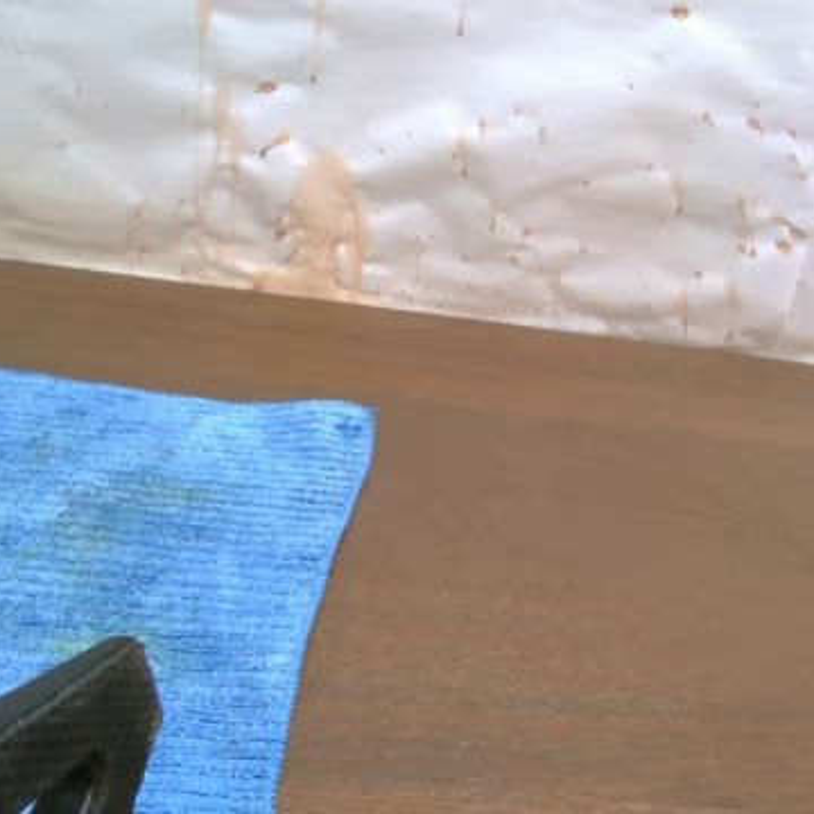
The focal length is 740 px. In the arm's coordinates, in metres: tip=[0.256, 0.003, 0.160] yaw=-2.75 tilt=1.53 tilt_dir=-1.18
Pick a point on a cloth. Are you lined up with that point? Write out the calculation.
Cloth: at (32, 512)
Spot straight below the gripper: below the image
Error right in the image: about -0.209 m
Error up in the image: about 0.197 m
Image right, in the arm's axes = (cos(yaw), sin(yaw)) = (cos(-2.75), sin(-2.75)) = (-0.924, -0.382)
Image up, in the arm's axes = (-sin(yaw), cos(yaw)) = (0.382, -0.924)
Move = error right * image right + error up * image up = -0.209 * (-0.924, -0.382) + 0.197 * (0.382, -0.924) = (0.268, -0.102) m
New position = tip + move = (0.256, 0.003) + (0.268, -0.102) = (0.524, -0.099) m
Length of the move = sqrt(0.268^2 + (-0.102)^2) = 0.287 m
Lined up (within 0.02 m)? 0.287 >= 0.02, so no
